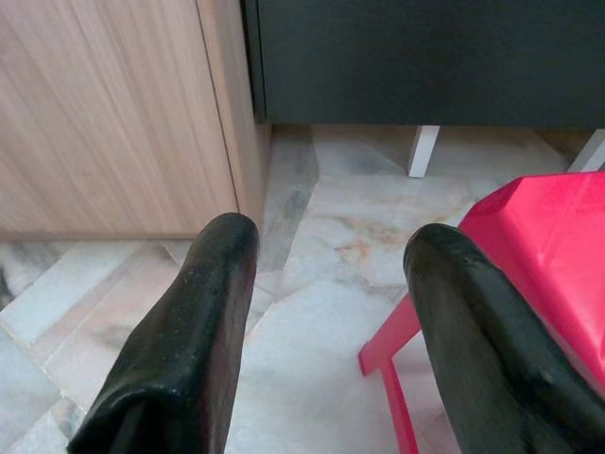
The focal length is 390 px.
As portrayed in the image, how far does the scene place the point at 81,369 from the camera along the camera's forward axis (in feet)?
2.124

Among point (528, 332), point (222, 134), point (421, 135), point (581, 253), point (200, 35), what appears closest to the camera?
point (528, 332)

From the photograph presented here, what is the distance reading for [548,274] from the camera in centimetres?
23.7

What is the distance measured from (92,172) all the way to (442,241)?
2.060 ft

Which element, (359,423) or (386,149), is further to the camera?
(386,149)

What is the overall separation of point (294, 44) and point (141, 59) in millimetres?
249

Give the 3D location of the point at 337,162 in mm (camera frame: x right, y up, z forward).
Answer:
(88, 166, 978)

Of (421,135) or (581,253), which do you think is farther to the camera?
(421,135)

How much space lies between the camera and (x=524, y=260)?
0.251m

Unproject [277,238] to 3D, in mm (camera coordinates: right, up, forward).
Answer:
(-57, -25, 822)

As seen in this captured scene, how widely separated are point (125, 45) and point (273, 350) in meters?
0.505

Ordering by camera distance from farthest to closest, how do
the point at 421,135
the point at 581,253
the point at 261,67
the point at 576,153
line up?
the point at 576,153, the point at 421,135, the point at 261,67, the point at 581,253

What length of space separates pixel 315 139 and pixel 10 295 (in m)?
0.768

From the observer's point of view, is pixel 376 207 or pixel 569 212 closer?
pixel 569 212

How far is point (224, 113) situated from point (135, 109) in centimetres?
11.7

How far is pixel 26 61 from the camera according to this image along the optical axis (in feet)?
1.481

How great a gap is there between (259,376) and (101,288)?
365 millimetres

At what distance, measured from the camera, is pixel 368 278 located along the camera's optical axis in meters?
0.759

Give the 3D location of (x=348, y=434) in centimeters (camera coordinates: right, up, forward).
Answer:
(6.8, -31.6, 57.6)

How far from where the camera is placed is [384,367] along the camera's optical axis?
537 mm

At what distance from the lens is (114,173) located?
593mm

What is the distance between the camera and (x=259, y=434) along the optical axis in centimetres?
57.8

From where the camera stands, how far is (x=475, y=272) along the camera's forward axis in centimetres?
7.3
